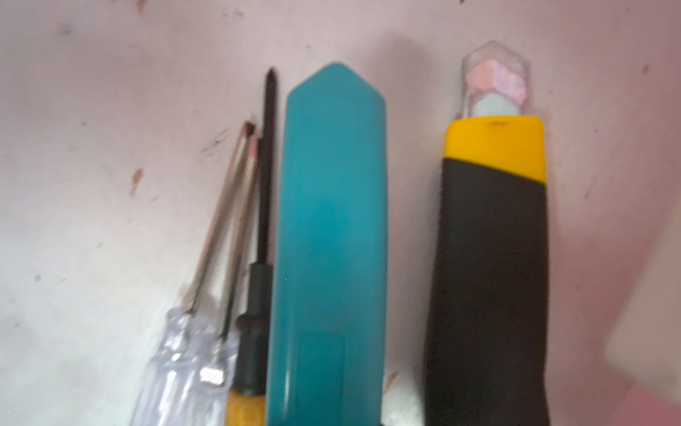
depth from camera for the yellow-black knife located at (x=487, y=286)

11.3 centimeters

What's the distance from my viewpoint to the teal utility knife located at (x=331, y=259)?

8.2 centimeters

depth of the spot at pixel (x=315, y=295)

8.1 centimeters

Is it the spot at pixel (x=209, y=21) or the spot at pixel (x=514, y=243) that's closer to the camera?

The spot at pixel (x=514, y=243)

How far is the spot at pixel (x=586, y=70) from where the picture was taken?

12.5 centimeters

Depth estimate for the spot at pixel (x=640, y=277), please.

12.2 centimeters

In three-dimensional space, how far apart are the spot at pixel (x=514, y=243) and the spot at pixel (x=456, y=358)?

3.8 centimeters

